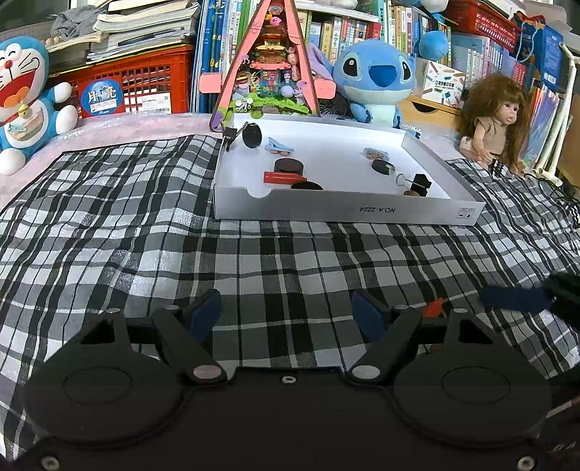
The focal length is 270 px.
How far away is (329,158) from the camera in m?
0.35

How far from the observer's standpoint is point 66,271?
0.15 m

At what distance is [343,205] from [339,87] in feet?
0.96

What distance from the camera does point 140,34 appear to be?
0.33 meters

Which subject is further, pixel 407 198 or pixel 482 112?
pixel 482 112

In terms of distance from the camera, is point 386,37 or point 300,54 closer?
point 300,54

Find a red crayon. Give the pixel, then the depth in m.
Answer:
(285, 178), 0.282 m

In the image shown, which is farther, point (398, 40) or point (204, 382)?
point (398, 40)

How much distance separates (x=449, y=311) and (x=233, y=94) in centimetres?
40.8

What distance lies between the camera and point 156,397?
0.05m

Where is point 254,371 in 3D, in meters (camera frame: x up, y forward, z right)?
(-0.036, 0.060, -0.008)

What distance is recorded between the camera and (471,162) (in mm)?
424

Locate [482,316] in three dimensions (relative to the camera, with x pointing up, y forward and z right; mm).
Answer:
(-74, 174, 163)

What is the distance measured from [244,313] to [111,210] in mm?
175

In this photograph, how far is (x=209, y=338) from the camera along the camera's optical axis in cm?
15.0

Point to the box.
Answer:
(348, 214)

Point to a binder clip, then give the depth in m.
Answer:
(417, 183), 0.281 m

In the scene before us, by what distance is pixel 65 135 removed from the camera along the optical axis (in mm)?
355

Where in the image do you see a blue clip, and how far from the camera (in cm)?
(280, 146), 33.9 cm

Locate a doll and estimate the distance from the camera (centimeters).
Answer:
[497, 123], 43.8 centimeters

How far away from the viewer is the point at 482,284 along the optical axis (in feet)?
0.66

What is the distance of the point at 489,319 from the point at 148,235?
298 mm
